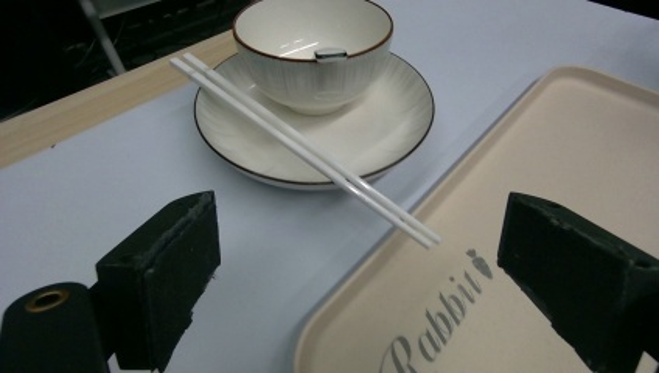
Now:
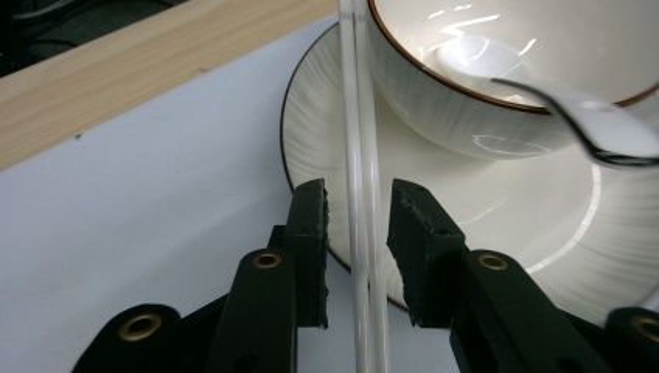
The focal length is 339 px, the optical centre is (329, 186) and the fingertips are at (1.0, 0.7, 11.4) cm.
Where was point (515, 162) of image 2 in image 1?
[354, 113]
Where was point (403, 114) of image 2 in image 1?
[273, 97]
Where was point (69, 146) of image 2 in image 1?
[46, 154]
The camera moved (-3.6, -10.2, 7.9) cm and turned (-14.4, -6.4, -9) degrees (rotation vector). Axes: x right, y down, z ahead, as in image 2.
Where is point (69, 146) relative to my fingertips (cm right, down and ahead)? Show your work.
Same point in image 1: (46, 154)
Lens distortion: small
Without the rotation = (46, 154) rotated by (14.4, 6.4, 9) degrees = (103, 29)
Shift in y = 29 - 146 = -117 px
Pixels from centre = 29 - 186 = -157 px
Depth = (focal length * move down - pixels from centre * move ahead) / shift = (339 * (-10.2) - (-157) * 7.9) / (-117) = (-3457.8 - (-1240.3)) / (-117) = -2217.5 / (-117) = 19.0 cm
Right of the camera ~ -14.8 cm
Down from the camera ~ -2.3 cm
Offset = (right, down, depth) - fingertips = (-14.8, -2.3, 19.0) - (1.0, 0.7, 11.4) = (-15.8, -3.0, 7.6) cm
Is that point where the fingertips would close? no
